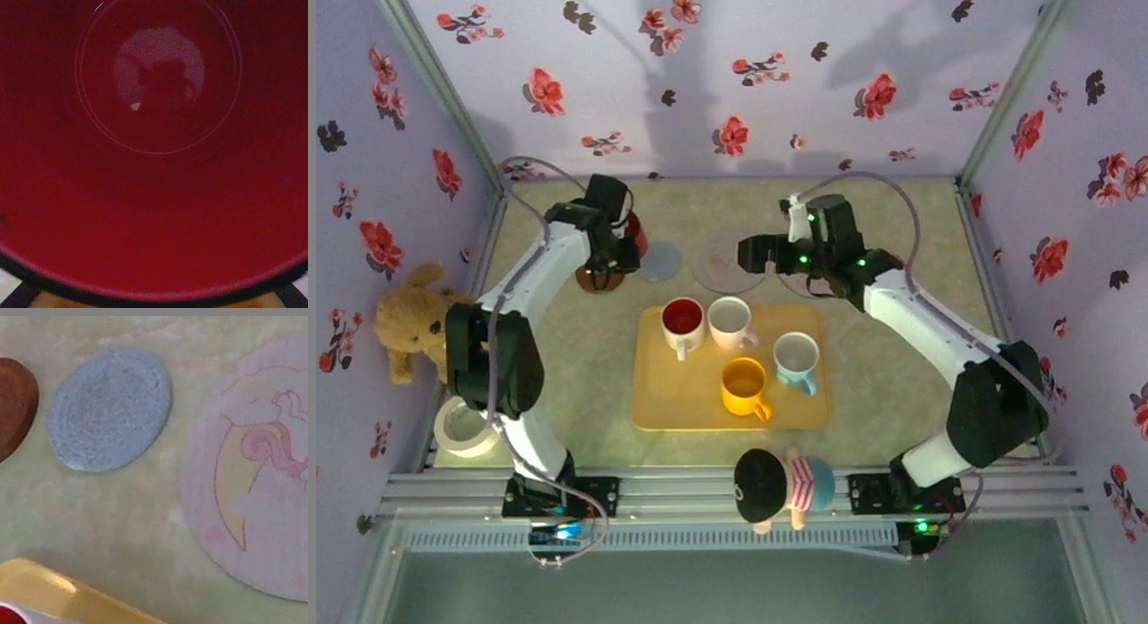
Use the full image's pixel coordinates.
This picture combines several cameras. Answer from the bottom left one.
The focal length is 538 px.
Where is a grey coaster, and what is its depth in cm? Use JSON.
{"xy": [110, 408], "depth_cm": 40.8}
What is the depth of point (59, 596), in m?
0.36
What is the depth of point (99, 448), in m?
0.40
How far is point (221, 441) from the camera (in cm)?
35.3
